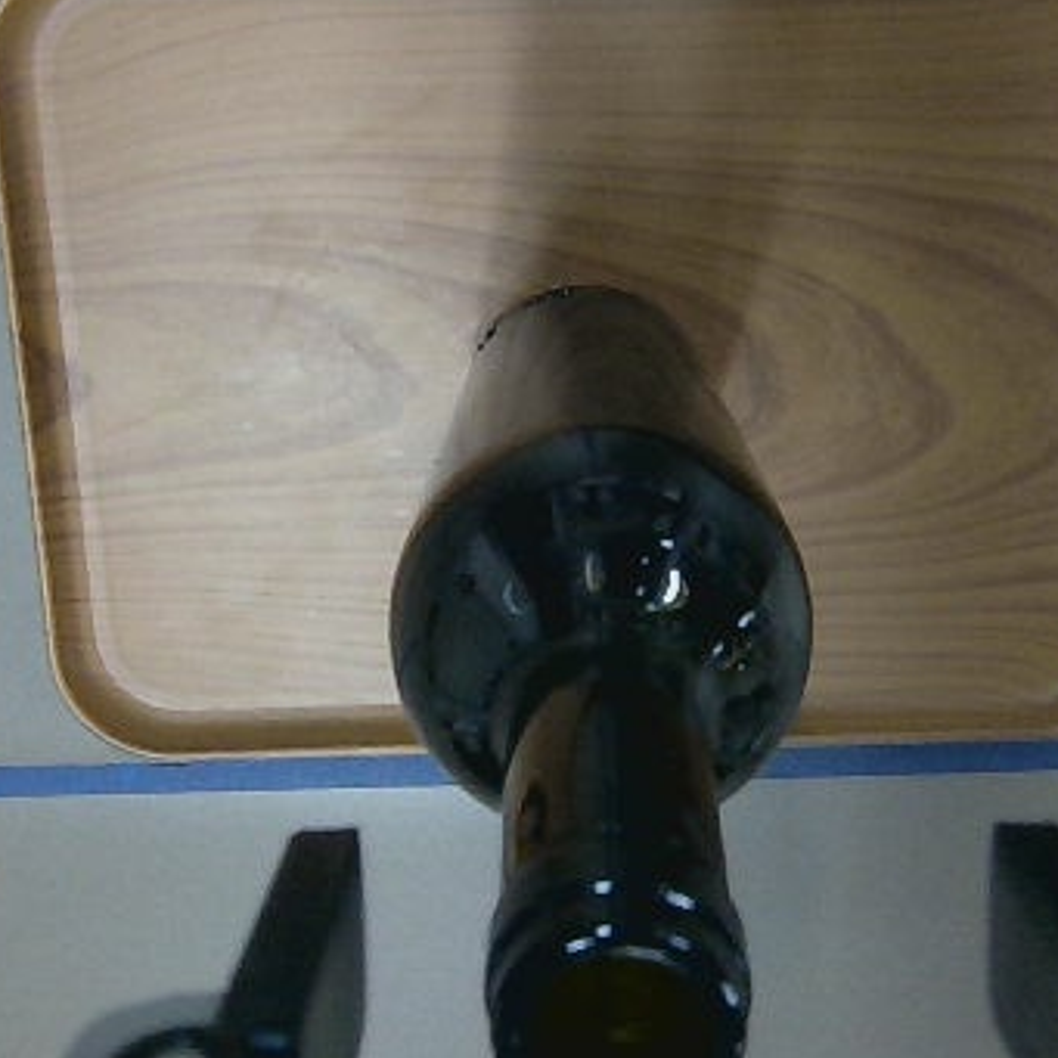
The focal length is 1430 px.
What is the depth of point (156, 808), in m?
0.425
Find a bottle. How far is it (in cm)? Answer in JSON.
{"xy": [603, 628], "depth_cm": 21.3}
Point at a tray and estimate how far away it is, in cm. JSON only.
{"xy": [885, 162], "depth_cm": 37.9}
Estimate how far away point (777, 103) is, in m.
0.374
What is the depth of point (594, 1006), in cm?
15.5
